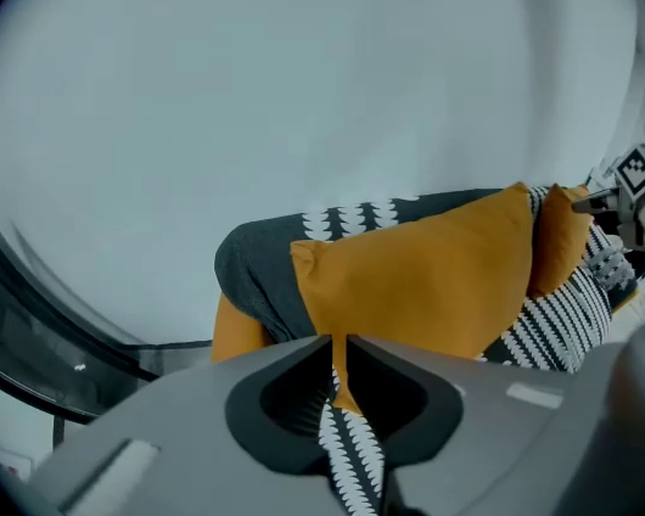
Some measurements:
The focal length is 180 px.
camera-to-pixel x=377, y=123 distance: 22.6 cm.
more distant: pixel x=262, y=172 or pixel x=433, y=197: Pixel x=433, y=197.
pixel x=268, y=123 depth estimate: 21.1 cm.
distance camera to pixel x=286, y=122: 21.4 cm.
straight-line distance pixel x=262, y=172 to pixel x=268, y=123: 7.2 cm.
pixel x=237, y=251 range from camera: 30.5 cm.
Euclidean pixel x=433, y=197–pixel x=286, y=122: 30.1 cm.
